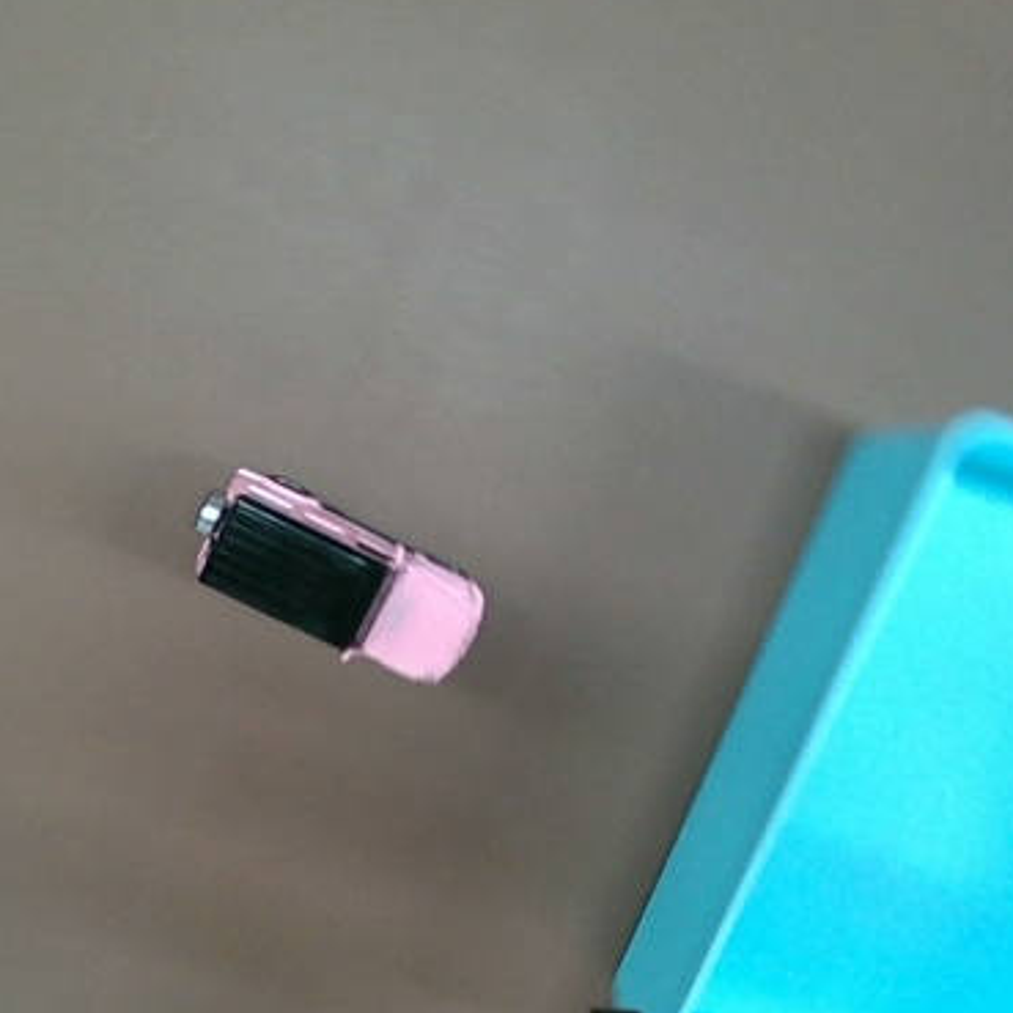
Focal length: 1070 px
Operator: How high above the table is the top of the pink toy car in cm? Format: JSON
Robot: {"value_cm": 6}
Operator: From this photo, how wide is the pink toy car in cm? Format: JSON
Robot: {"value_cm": 5}
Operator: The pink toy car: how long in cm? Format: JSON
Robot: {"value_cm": 13}
